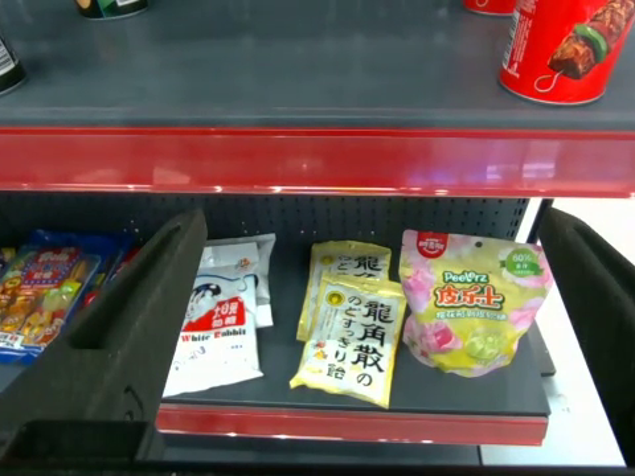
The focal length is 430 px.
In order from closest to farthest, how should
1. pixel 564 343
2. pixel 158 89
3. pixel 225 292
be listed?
pixel 158 89, pixel 225 292, pixel 564 343

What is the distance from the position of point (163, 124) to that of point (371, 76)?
0.141 m

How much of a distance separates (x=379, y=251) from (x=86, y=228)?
0.514 metres

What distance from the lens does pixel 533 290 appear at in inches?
19.29

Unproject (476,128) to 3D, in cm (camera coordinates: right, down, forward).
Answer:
(9.3, -6.3, 24.8)

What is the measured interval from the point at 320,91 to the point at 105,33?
0.248 meters

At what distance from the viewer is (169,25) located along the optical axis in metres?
0.411

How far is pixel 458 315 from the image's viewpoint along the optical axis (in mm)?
535

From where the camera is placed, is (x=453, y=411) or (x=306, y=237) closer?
(x=453, y=411)

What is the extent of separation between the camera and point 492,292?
0.506m

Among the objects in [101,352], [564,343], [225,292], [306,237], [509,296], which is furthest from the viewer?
[564,343]

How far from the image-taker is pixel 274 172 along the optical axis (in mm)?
263

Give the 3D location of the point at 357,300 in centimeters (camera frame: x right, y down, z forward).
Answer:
(6.2, 9.5, 65.4)

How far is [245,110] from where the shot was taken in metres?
0.268

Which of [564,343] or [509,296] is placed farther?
[564,343]

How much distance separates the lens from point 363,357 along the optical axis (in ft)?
1.937

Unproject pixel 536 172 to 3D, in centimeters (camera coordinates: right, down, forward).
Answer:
(13.1, -3.9, 25.3)

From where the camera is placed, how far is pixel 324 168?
26.0 centimetres

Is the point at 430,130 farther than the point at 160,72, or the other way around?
the point at 160,72

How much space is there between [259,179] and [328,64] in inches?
4.53

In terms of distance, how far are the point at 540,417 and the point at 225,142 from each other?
54.0cm

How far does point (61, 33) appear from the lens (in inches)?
16.25

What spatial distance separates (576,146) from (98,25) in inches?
17.01
